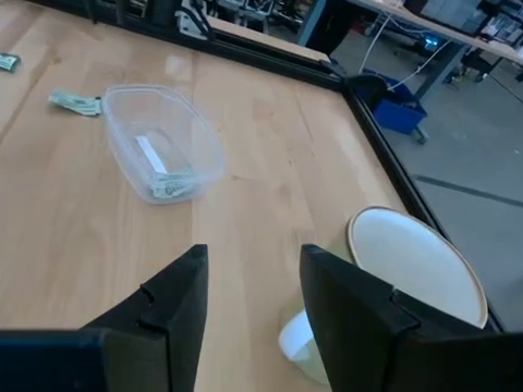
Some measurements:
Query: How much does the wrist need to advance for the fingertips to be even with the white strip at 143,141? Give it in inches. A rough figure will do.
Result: 12 in
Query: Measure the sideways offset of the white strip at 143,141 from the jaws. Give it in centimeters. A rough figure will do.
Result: left 10 cm
